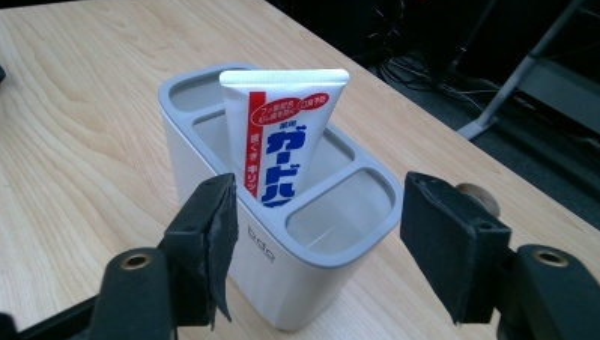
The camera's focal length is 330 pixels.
How far is the holder at pixel (275, 270) from the tube at pixel (283, 134) in centimetres? Roughly is fine. Don't use digits. Seven centimetres
Estimate the distance that separates the point at (3, 297) and the point at (87, 256). Answer in centimetres. Roughly is fine. Don't use digits. Five centimetres
Given the holder at pixel (275, 270) and the point at (3, 297), return the one farther from the camera. The point at (3, 297)
What is the distance between the point at (193, 51) and the point at (560, 146), measured point to point in centimetres? Roughly is fine. Don't use digits. Two hundred one centimetres
